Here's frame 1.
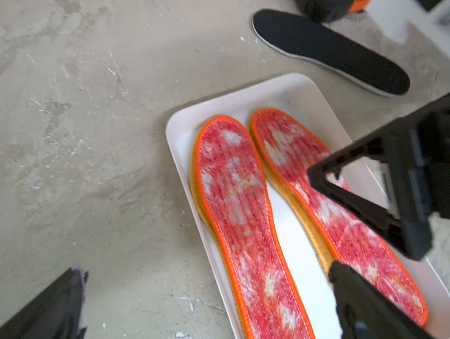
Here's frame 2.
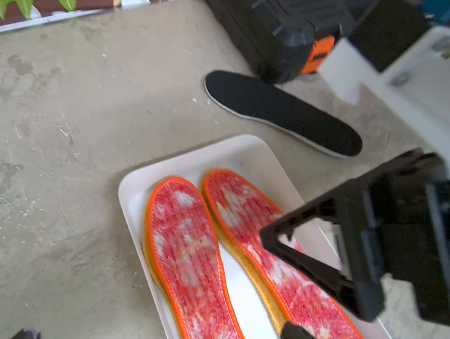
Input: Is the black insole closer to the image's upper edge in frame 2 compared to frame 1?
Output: No
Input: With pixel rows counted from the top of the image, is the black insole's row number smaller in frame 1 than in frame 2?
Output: Yes
